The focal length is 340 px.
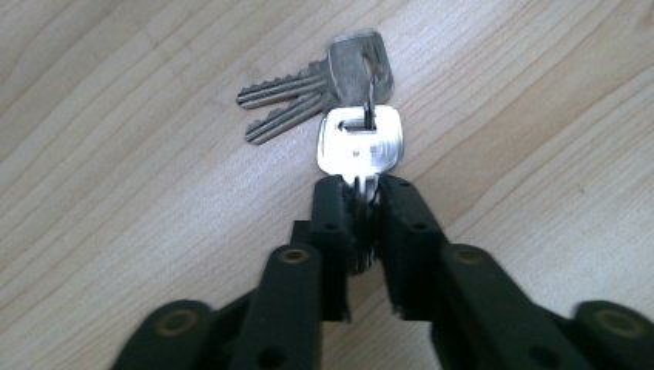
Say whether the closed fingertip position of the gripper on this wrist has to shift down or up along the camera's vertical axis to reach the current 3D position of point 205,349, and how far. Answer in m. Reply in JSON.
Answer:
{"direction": "down", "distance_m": 0.019}

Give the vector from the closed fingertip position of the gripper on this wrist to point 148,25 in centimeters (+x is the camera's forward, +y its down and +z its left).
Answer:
(0.1, -6.2, 7.1)

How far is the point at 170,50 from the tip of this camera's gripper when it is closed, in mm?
83

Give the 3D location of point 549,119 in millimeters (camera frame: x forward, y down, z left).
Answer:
(112, -22, -75)

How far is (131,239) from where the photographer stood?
11.3cm

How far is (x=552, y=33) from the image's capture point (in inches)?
4.41

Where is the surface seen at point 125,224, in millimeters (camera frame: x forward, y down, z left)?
(113, 13, 68)

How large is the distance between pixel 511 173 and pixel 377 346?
0.239ft

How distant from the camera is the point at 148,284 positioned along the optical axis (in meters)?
0.11

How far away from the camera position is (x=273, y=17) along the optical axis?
11.4 centimetres

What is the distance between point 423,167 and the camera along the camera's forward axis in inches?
4.41

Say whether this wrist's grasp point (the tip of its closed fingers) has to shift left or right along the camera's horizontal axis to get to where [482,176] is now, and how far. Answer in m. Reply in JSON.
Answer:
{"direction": "right", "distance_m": 0.042}

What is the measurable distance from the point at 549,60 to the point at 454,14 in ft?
0.12

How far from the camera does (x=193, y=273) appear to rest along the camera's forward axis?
112 millimetres

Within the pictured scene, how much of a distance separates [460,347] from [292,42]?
10.1 centimetres

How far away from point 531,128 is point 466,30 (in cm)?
4.0

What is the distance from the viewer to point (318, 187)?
0.09 metres

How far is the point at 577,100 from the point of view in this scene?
0.11 meters

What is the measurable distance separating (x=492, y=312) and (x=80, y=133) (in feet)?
0.43

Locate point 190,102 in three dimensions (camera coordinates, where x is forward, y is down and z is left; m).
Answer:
(0.113, -0.028, 0.046)

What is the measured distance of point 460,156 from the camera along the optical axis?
0.11 meters

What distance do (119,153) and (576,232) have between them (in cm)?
15.6
